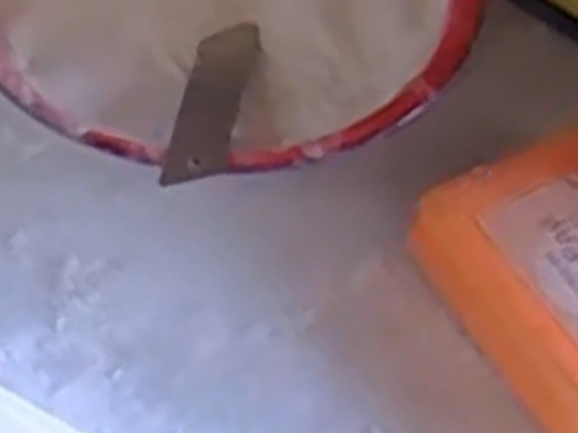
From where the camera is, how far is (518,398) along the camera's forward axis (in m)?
0.408

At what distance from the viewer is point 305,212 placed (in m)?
0.438

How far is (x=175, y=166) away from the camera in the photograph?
381mm

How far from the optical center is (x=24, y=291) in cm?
40.9

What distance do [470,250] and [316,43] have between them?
86 mm

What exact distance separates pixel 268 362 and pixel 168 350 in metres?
0.031

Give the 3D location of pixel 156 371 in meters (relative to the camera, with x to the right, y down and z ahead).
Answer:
(-0.040, 0.047, 0.400)

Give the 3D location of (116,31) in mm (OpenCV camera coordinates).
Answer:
(-56, -60, 432)

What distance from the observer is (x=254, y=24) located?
0.440 metres

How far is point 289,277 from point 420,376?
5.1 centimetres

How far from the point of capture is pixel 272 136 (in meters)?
0.412

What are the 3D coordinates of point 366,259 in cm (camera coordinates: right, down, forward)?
(2.5, 1.4, 43.1)

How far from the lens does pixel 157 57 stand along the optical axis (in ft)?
1.412

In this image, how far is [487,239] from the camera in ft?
1.325

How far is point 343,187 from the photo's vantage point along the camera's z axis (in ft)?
1.464

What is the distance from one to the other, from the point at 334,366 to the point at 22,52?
0.458 ft
